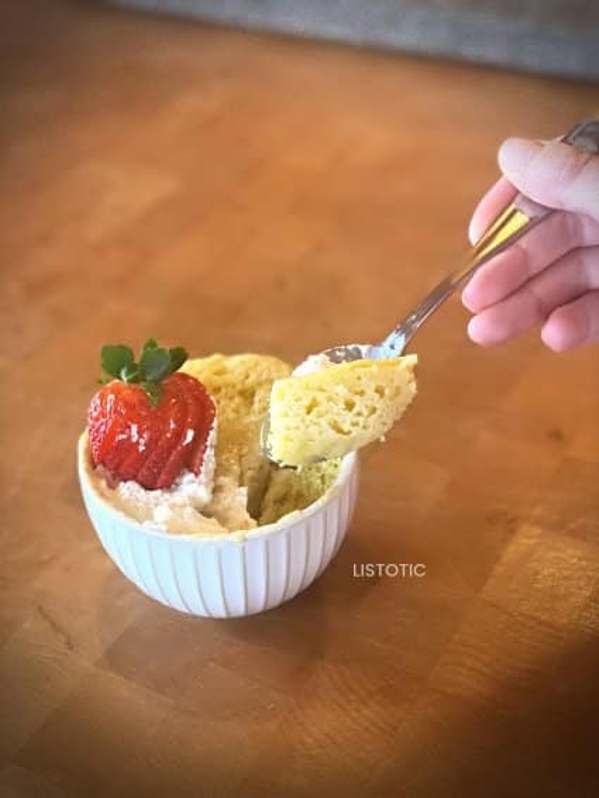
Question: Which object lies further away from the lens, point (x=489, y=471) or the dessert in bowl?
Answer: point (x=489, y=471)

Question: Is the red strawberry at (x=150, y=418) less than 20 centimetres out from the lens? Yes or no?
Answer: No

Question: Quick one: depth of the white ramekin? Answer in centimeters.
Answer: 55.2

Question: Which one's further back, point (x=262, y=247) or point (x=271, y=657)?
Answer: point (x=262, y=247)

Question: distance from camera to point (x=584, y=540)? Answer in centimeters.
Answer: 62.4

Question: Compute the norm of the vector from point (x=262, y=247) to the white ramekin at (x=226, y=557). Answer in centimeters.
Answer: 29.6

